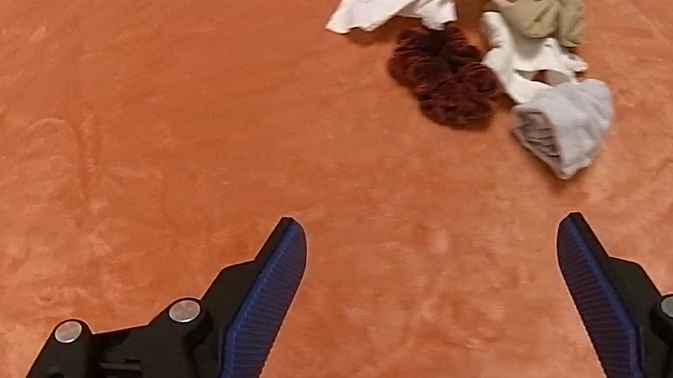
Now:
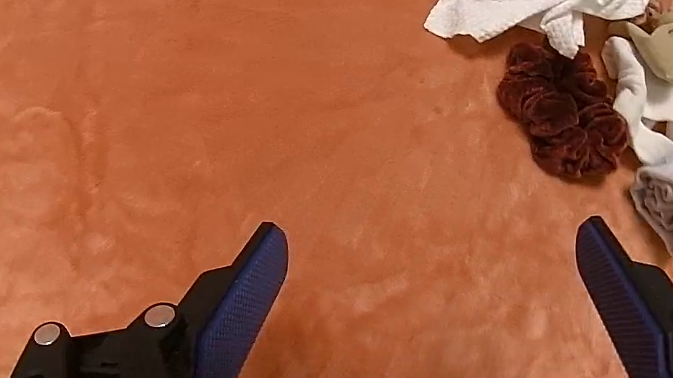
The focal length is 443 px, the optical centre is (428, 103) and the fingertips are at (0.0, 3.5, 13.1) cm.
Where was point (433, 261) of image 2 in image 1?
[343, 193]
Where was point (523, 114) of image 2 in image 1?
[407, 79]
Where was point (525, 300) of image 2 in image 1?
[425, 221]
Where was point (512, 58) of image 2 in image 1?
[398, 40]
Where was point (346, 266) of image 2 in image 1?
[275, 201]
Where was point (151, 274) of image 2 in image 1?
[134, 221]
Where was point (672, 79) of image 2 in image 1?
[540, 35]
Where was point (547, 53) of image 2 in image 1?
[423, 31]
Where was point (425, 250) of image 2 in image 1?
[336, 185]
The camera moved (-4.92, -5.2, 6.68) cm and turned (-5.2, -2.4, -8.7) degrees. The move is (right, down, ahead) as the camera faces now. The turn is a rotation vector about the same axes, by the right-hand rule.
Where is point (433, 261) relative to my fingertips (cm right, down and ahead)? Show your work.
Match in image 1: (343, 193)
Lens distortion: small
With the camera's turn undone = (343, 193) rotated by (5.2, 2.4, 8.7) degrees = (354, 139)
Shift in y = 139 − 261 = -122 px
Pixels from centre = 139 − 103 = 36 px
Depth = (focal length × move down − pixels from centre × move ahead) / shift = (443 × (-5.2) − 36 × 6.68) / (-122) = (-2303.6 − 240.48) / (-122) = -2544.08 / (-122) = 20.9 cm
Right of the camera ≈ 0.2 cm
Down from the camera ≈ 7.8 cm
From the fingertips = (right, down, depth) − fingertips = (0.2, 7.8, 20.9) − (0.0, 3.5, 13.1) = (0.2, 4.3, 7.8) cm
Between the fingers? no
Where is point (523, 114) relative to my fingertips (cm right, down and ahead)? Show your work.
Match in image 1: (407, 79)
Lens distortion: small
With the camera's turn undone = (407, 79) rotated by (5.2, 2.4, 8.7) degrees = (432, 37)
Shift in x = 432 − 523 = -91 px
Pixels from centre = 432 − 428 = 4 px
Depth = (focal length × move right − pixels from centre × move ahead) / shift = (443 × (-4.92) − 4 × 6.68) / (-91) = (-2179.56 − 26.72) / (-91) = -2206.28 / (-91) = 24.2 cm
Right of the camera = (x − centre x) × depth / focal length = (523 − 428) × 24.2 / 443 = 5.2 cm
Down from the camera = (y − centre y) × depth / focal length = (114 − 103) × 24.2 / 443 = 0.6 cm
From the fingertips = (right, down, depth) − fingertips = (5.2, 0.6, 24.2) − (0.0, 3.5, 13.1) = (5.2, -2.9, 11.1) cm
Between the fingers? no
